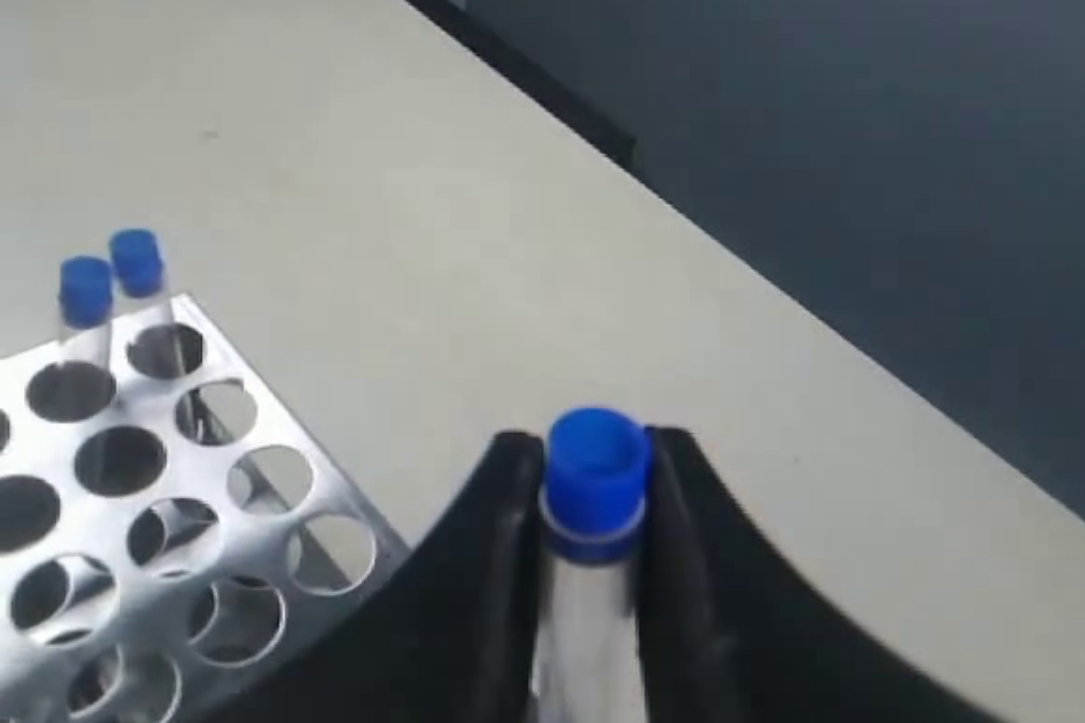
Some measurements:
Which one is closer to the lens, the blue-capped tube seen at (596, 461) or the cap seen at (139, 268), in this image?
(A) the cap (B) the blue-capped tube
B
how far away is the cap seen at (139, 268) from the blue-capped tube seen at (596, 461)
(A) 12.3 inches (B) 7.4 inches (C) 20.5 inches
B
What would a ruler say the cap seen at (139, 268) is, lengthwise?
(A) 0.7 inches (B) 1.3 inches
A
